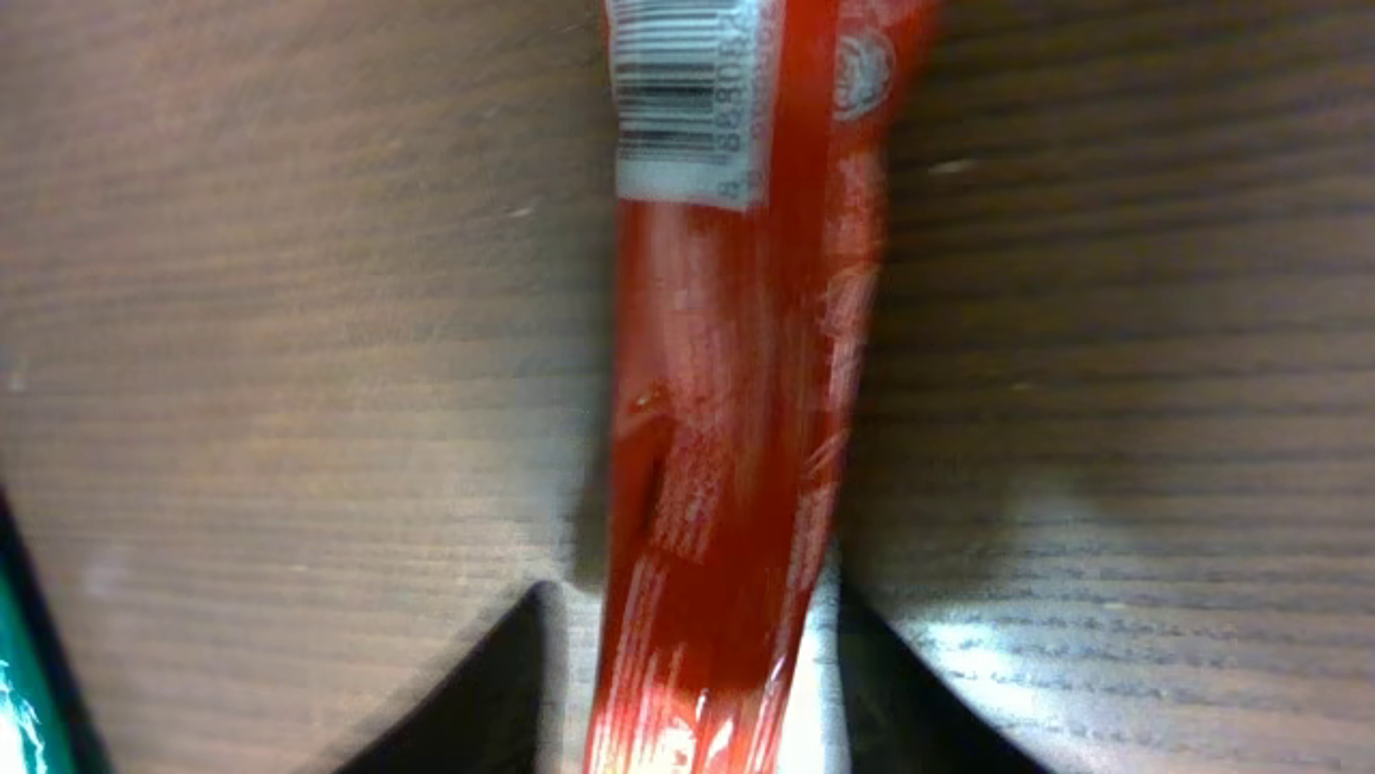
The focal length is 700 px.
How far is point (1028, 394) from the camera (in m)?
0.08
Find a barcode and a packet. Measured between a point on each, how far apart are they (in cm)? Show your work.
Barcode: at (690, 44), depth ≈ 7.0 cm
Packet: at (757, 82), depth ≈ 6.9 cm
Gap across the image ≈ 0.8 cm
Depth gap = 7.0 - 6.9 = 0.1 cm
Distance = sqrt(gap across the image^2 + depth gap^2) = sqrt(0.8^2 + 0.1^2) = 0.8 cm
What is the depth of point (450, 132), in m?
0.09
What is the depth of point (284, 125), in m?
0.09
